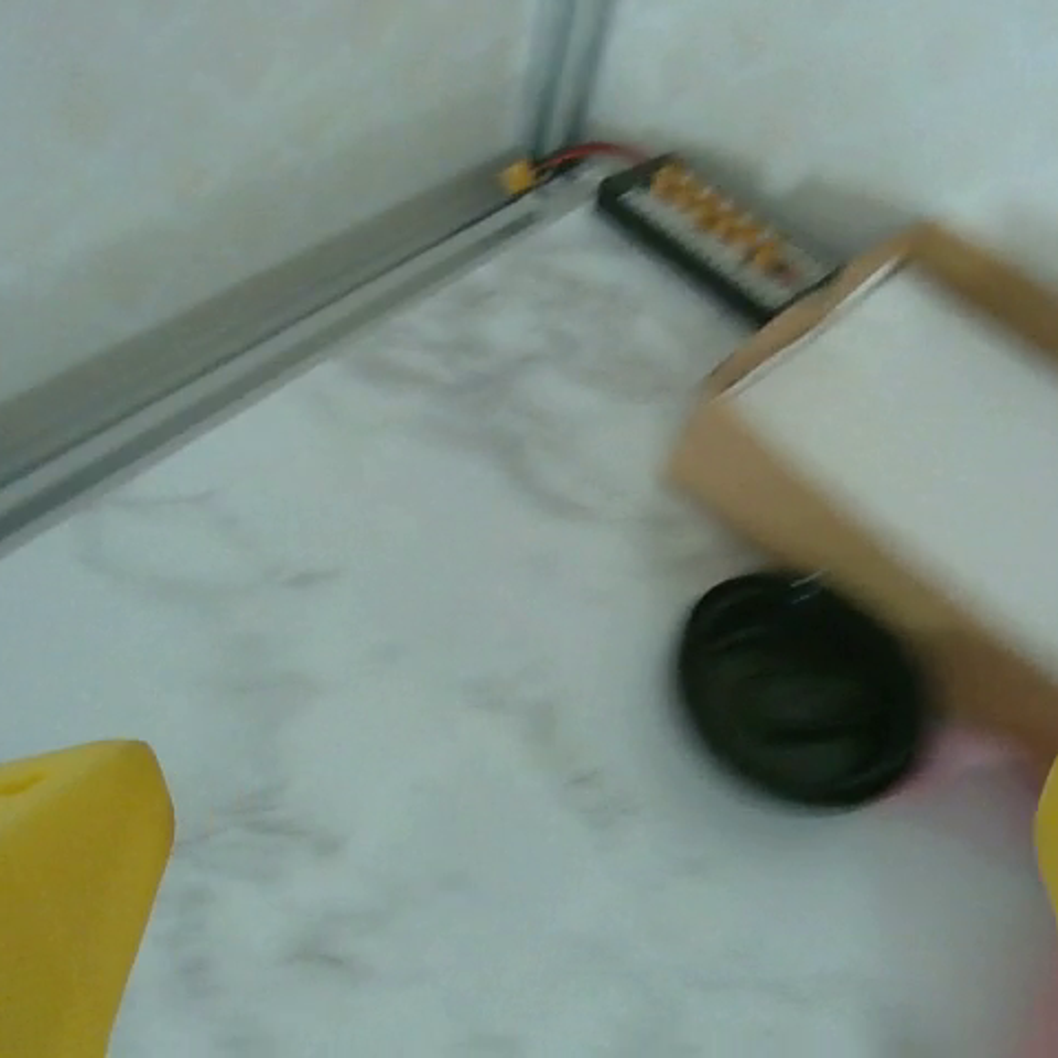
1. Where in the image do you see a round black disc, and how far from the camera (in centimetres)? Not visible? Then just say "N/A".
column 801, row 691, 29.5 centimetres
